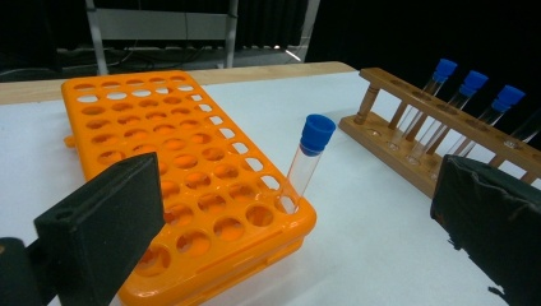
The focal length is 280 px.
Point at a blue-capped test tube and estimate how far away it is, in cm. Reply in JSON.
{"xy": [320, 126], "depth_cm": 15.0}
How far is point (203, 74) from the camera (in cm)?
48.7
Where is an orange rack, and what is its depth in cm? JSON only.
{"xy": [139, 112], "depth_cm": 24.4}
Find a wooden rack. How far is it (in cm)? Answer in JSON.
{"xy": [363, 125], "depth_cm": 37.0}
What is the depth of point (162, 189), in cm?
18.5
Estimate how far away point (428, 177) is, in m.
0.304
